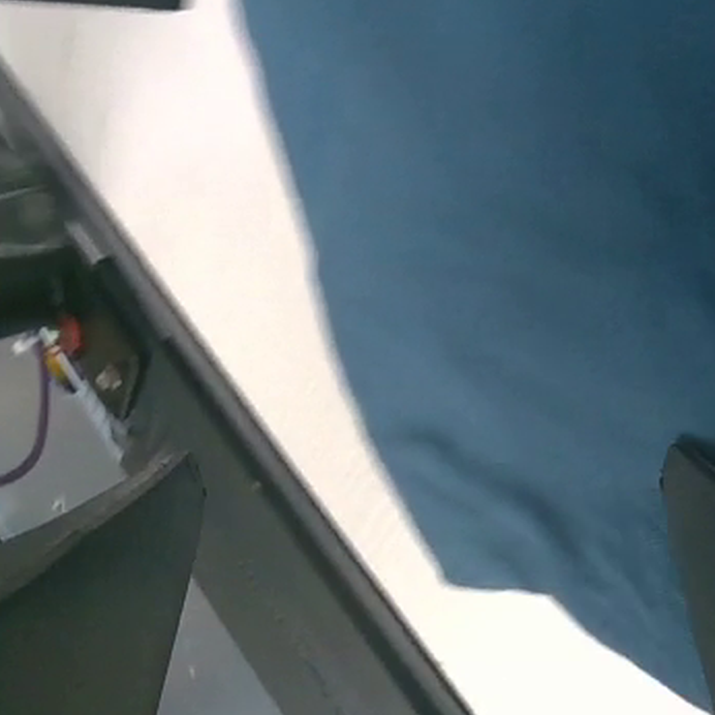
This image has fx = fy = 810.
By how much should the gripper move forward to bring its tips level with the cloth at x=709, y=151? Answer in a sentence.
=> The approach depth from the fingertips to the cloth at x=709, y=151 is about 84 mm.
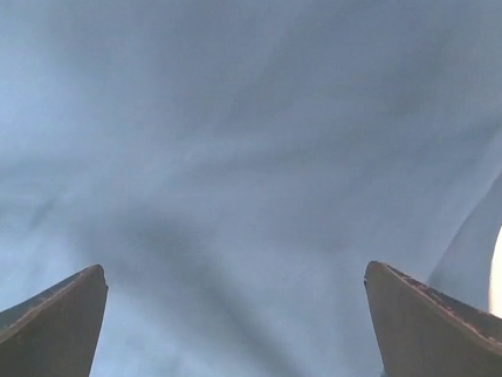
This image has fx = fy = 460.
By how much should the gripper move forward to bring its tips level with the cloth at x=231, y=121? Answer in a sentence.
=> The approach depth from the fingertips to the cloth at x=231, y=121 is about 82 mm.
